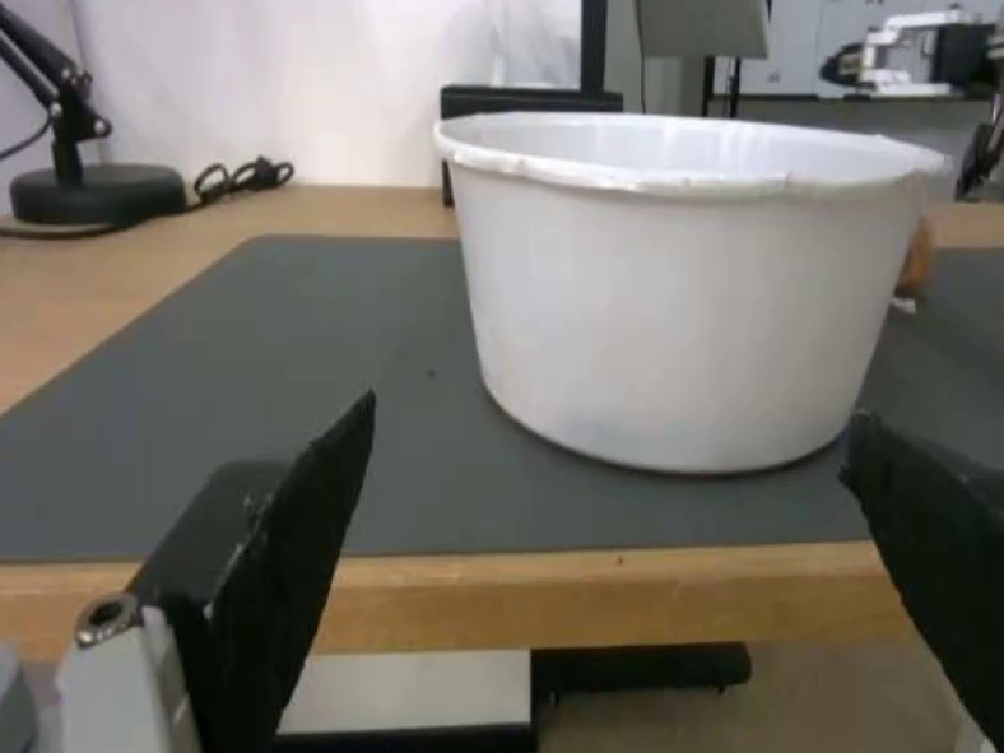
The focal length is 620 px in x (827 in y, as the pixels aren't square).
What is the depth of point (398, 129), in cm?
79.9
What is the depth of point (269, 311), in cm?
40.8
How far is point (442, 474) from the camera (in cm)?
26.3
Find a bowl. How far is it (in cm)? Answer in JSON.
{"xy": [684, 286], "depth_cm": 23.0}
